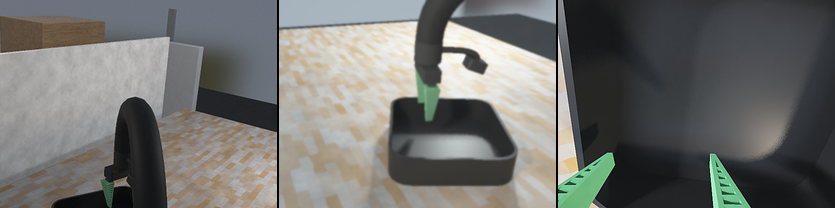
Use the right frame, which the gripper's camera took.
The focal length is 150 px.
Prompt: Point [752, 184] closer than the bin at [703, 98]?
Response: No

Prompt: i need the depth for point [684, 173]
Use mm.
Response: 184

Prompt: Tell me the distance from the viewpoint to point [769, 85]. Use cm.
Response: 14.5

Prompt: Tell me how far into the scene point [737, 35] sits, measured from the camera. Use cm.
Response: 13.1

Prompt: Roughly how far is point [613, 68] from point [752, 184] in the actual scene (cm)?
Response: 20.4

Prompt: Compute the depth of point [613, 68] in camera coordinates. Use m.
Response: 0.139

